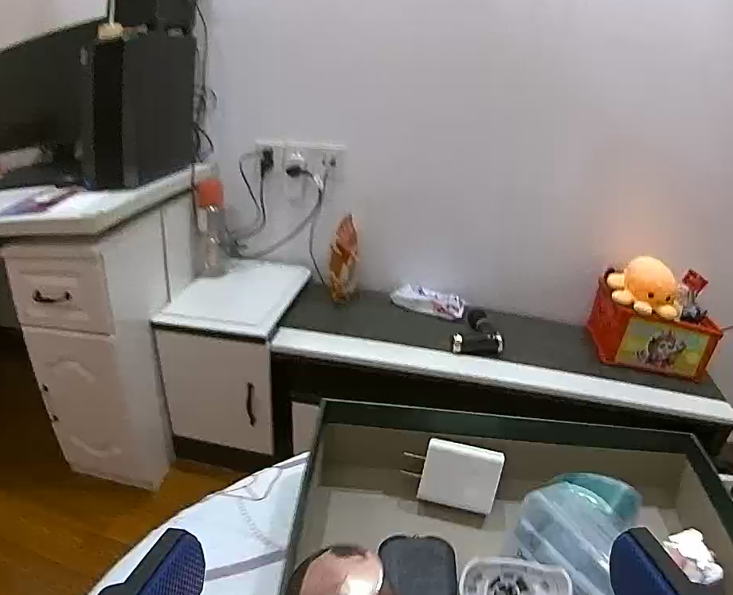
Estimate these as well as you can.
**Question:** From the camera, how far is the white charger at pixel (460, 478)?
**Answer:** ~29.0 centimeters

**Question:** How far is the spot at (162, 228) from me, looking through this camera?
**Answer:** ~110.4 centimeters

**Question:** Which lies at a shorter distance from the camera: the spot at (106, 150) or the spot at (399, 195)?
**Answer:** the spot at (106, 150)

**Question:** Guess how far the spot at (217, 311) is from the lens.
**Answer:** ~114.1 centimeters

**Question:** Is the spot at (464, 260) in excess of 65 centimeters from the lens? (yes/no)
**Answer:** yes

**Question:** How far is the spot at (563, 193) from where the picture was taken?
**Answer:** ~121.2 centimeters

